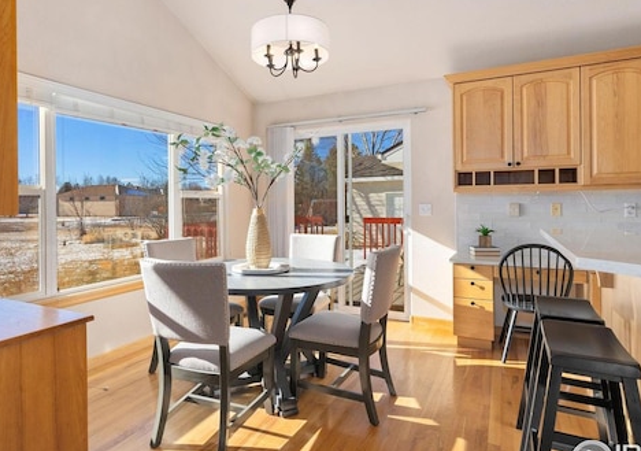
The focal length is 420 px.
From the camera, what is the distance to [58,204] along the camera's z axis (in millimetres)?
2789

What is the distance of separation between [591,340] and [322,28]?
186cm

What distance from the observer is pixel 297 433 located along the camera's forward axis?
2173mm

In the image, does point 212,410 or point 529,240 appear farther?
point 529,240

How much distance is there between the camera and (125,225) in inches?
131

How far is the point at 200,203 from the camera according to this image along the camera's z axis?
4.09 m

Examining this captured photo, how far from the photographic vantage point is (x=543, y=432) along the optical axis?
1.52m

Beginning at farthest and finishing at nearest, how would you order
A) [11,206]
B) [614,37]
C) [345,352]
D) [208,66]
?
[208,66], [614,37], [345,352], [11,206]

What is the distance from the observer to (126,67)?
3146mm

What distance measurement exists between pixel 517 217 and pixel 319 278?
2236 millimetres

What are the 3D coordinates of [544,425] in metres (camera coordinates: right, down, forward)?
(0.77, 0.69, 1.52)

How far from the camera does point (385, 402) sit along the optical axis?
254cm

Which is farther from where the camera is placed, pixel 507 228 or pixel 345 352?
pixel 507 228

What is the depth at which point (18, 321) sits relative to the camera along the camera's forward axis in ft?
3.86

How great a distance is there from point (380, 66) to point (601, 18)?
169cm

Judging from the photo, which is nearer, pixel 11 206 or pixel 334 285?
pixel 11 206

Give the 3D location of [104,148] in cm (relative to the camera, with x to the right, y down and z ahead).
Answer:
(-166, -59, 316)

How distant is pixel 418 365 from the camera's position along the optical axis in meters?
3.13

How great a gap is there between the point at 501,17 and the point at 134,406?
12.1 feet

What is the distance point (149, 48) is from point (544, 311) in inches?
131

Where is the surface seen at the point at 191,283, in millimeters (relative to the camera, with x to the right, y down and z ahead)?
(-571, 252, 1838)

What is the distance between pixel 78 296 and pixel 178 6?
2.49m

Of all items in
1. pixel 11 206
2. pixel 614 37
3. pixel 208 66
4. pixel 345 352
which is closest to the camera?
pixel 11 206
